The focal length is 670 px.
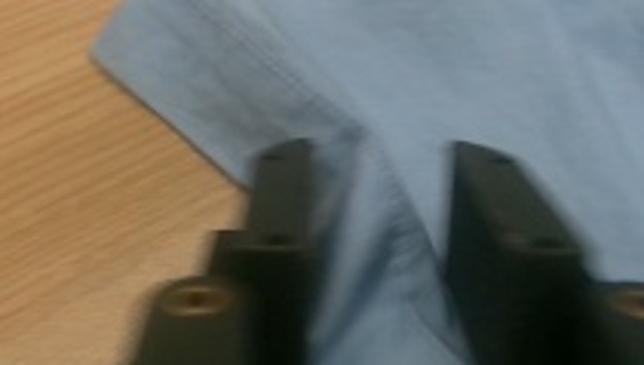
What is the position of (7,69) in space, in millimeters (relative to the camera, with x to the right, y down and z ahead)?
(-62, -22, 131)

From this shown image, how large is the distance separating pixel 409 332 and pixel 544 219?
0.96 inches

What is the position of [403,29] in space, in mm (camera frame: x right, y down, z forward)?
(15, -28, 122)

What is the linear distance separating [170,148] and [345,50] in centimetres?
3.6

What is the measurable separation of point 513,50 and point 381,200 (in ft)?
0.13

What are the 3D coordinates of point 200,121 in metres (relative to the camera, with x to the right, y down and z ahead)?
(-0.020, -0.010, 0.109)

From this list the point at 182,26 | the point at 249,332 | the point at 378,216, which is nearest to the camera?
the point at 249,332

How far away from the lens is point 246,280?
74 mm

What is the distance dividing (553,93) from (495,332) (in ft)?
0.16

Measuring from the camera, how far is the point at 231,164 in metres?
0.11

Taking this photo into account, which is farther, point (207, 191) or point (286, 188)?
point (207, 191)

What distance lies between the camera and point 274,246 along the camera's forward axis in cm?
7.5

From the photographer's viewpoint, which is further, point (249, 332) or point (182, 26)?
point (182, 26)

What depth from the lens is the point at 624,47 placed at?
0.12 meters

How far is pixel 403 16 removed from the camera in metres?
0.12

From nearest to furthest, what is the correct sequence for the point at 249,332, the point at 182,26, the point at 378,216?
the point at 249,332 < the point at 378,216 < the point at 182,26

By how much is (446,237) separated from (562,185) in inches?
0.83

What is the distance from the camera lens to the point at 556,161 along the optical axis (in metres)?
0.10

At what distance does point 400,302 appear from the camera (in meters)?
0.09

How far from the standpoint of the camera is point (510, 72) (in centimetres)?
11.4

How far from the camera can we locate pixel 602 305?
0.07 meters

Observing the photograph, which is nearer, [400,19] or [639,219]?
[639,219]

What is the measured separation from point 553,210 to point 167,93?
66 millimetres
